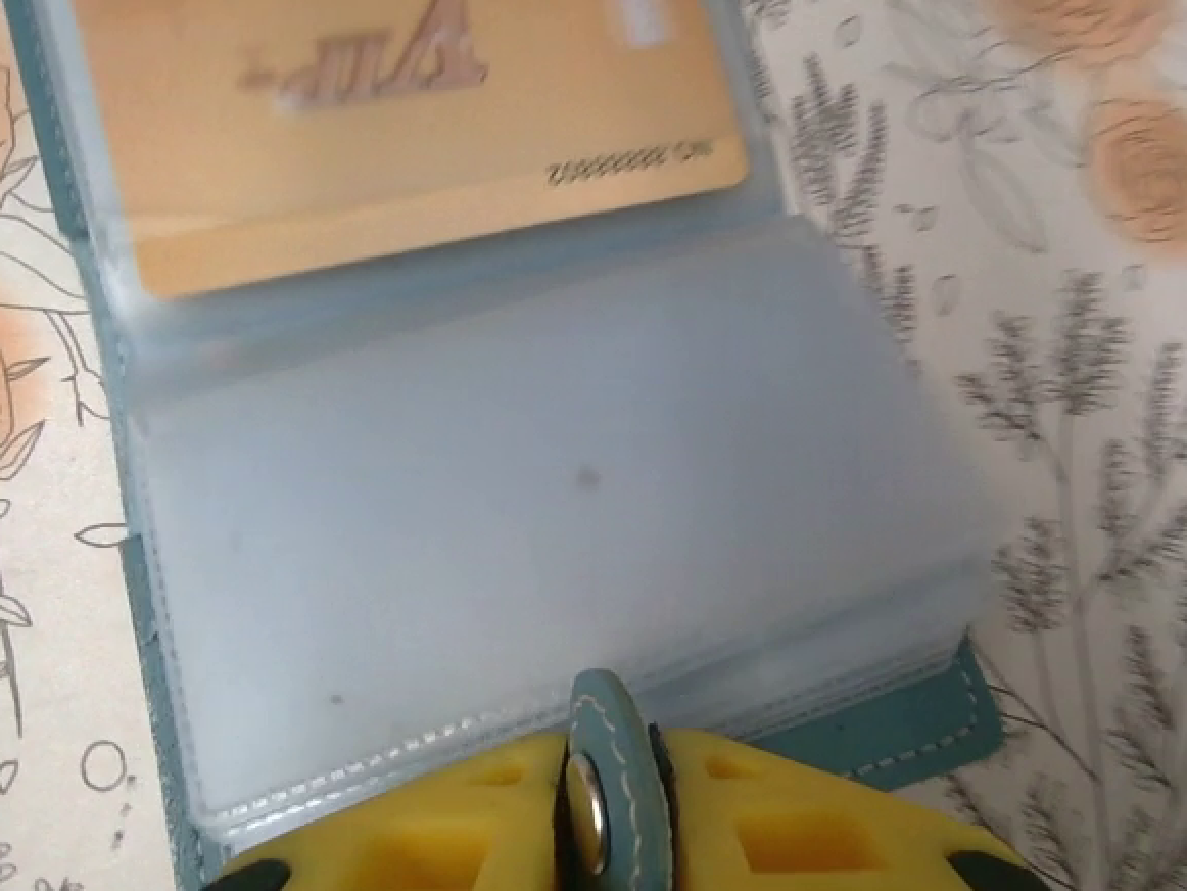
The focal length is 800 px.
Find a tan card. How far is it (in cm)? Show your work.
Location: (301, 123)
Opposite edges: (108, 139), (707, 19)
Apparent size = √((707 − 108)² + (139 − 19)²) = 611 px
Physical size ≈ 8.7 cm
Depth = focal length × physical size ÷ apparent size = 800 × 8.7 ÷ 611 = 11.4 cm
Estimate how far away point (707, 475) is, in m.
0.110
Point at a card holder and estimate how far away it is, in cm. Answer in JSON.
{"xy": [438, 481], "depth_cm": 10.2}
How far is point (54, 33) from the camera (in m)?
0.104
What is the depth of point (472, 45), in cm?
11.4
